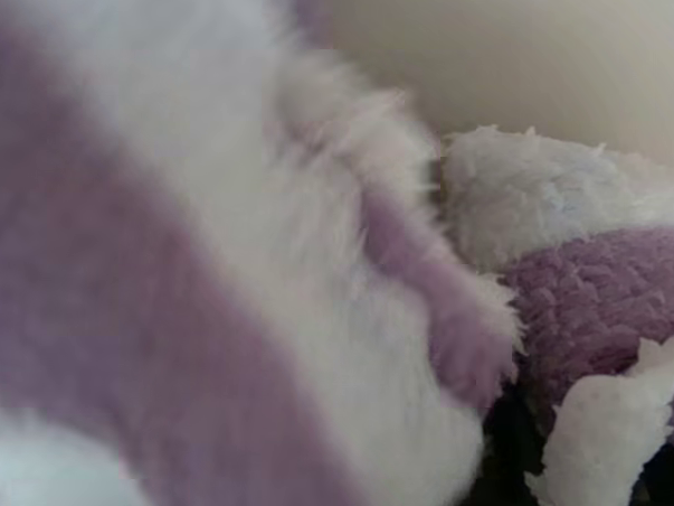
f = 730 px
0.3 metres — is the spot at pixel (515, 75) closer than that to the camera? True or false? true
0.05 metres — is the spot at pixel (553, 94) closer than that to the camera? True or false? false
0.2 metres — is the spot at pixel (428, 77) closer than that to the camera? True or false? true
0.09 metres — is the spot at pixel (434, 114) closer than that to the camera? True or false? false
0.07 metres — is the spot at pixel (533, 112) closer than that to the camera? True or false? false
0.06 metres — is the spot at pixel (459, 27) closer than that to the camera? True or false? false
